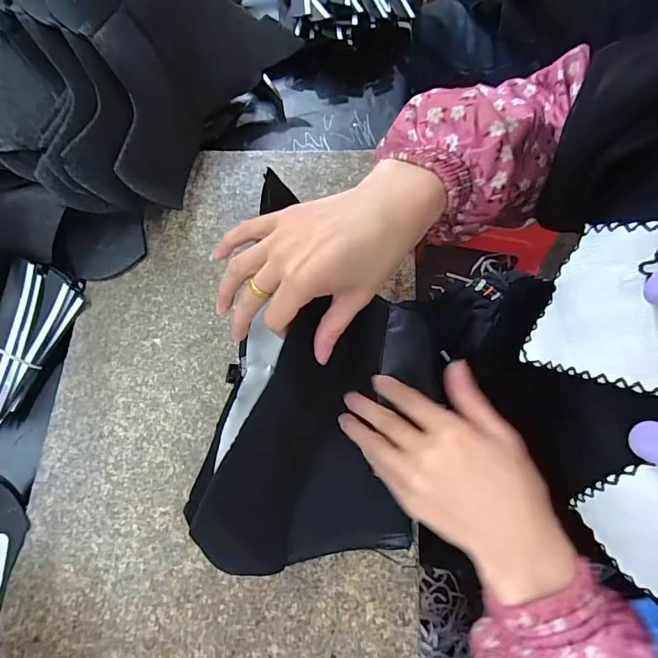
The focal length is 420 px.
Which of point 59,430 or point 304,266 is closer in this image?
point 304,266

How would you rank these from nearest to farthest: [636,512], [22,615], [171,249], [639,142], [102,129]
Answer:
[636,512], [639,142], [22,615], [102,129], [171,249]

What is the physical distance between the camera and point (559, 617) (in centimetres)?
21.6

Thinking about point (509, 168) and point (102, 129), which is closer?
point (509, 168)

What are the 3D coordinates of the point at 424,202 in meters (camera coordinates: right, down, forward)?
(0.052, -0.070, 0.241)

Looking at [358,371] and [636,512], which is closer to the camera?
[636,512]

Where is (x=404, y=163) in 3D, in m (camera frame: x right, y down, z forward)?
(0.043, -0.097, 0.255)

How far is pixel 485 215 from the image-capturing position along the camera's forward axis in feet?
0.919

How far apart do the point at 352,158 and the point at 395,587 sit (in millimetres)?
366

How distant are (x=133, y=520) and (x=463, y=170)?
33.2 cm

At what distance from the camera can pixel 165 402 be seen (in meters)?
0.336

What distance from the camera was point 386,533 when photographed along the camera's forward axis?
29.5cm

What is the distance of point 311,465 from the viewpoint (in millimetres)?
305

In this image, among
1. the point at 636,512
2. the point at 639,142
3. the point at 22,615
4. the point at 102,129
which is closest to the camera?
the point at 636,512

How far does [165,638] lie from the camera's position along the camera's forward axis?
277 millimetres

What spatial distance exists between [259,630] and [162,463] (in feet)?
0.449

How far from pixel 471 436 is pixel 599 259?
117 mm

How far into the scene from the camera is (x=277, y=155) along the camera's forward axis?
0.417 meters

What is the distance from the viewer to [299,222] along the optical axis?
0.251 metres

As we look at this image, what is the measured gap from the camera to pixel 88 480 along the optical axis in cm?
31.4

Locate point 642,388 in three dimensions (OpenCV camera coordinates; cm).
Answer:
(14.6, 2.8, 20.8)

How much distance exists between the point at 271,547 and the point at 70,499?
0.169 m

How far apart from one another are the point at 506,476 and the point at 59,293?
0.370 m
